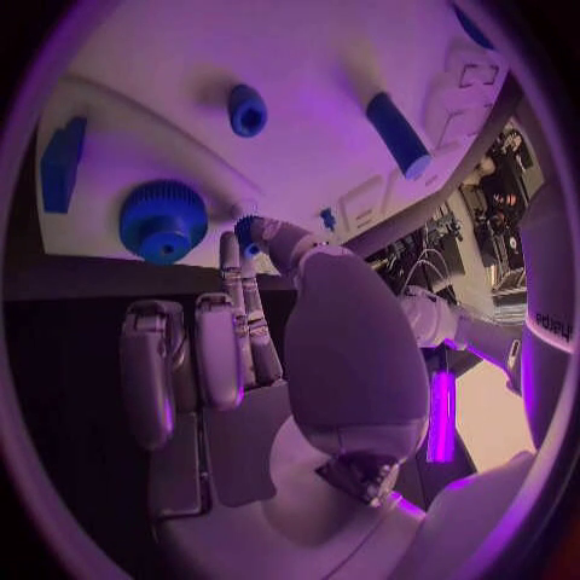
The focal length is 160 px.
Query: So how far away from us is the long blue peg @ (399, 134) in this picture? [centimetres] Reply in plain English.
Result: About 5.6 cm from the camera.
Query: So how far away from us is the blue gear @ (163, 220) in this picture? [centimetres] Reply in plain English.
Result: About 7.9 cm from the camera.
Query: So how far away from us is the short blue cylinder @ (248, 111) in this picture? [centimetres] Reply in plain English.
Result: About 5.3 cm from the camera.
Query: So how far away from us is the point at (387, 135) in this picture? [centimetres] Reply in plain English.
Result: About 6.1 cm from the camera.
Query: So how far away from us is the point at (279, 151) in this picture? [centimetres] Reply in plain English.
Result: About 8.8 cm from the camera.
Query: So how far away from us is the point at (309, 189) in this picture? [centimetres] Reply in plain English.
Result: About 13.6 cm from the camera.
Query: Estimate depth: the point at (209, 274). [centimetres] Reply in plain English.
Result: That's 23.3 cm.
